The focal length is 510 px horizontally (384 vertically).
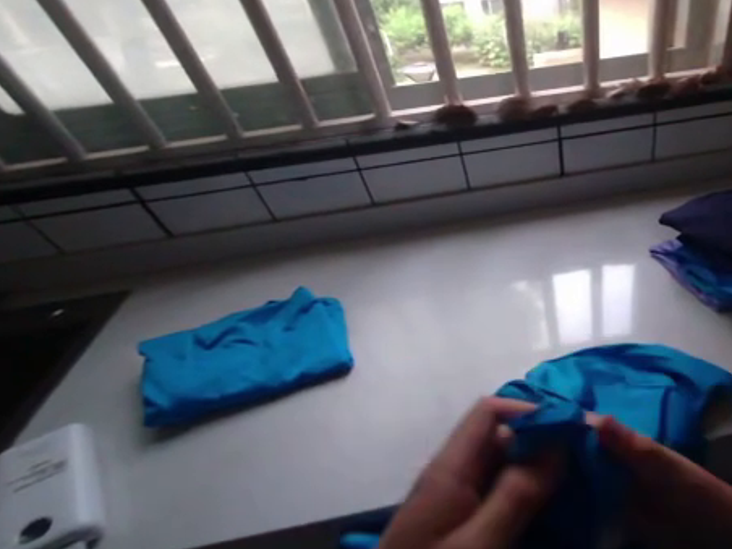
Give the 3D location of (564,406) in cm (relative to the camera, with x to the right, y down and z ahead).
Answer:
(8.3, 7.5, 20.6)

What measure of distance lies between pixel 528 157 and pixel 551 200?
11.0 cm

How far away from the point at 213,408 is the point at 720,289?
1.754 feet

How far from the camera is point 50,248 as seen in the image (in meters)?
0.859

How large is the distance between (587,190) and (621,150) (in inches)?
3.97

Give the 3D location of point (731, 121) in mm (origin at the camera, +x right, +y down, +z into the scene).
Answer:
(549, -312, 656)

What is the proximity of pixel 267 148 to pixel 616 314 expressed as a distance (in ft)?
2.859

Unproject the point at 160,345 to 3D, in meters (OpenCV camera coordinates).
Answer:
(-0.209, 0.099, 0.630)

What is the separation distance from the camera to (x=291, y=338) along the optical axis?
24.01 inches

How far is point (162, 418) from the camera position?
0.558 meters

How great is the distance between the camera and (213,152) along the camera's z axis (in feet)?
2.494

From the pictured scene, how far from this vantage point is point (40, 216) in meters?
0.839

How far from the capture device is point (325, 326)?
62.1 cm

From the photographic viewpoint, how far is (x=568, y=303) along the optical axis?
0.999m

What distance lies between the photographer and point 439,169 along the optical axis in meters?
0.751

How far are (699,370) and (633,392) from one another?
72mm

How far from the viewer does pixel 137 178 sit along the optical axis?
0.792 metres
